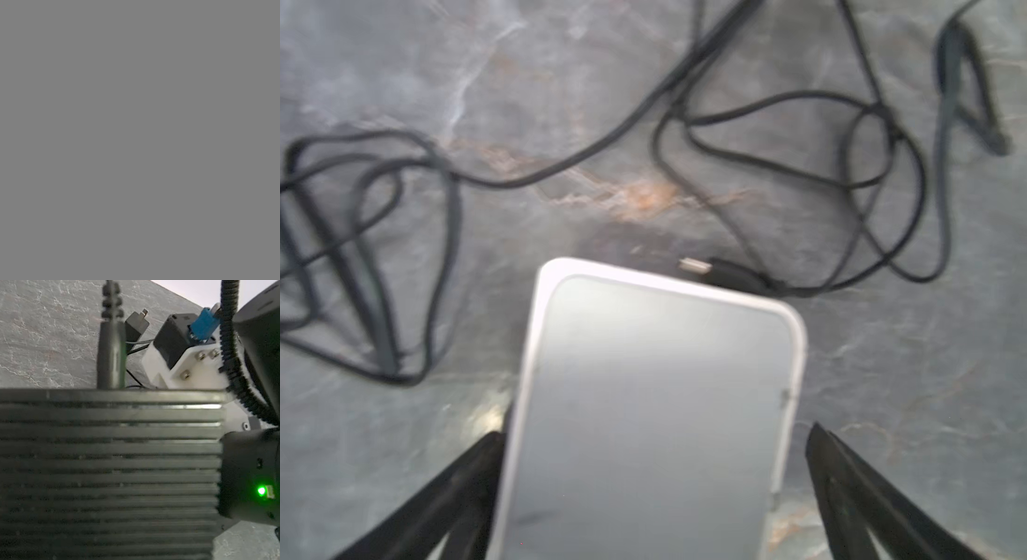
Estimate how far from the lens the switch @ x=91, y=490 is. Answer in mm. Reply in plain English. Answer: 64 mm.
What's the distance from my viewpoint to the spot at pixel x=49, y=484 (mm)? Reply in plain English. Answer: Close to 61 mm.
The spot at pixel x=49, y=351 is further than the spot at pixel x=103, y=511 by how much (mm)? Reply in plain English. Answer: Estimated 258 mm.
From where this photo was taken, how far away is the spot at pixel x=129, y=418 (mm)? Reply in plain English. Answer: About 66 mm.
Please determine how far apart the switch @ x=91, y=490 and the spot at pixel x=129, y=418 are. Answer in mm. Reply in plain English. Answer: ~18 mm
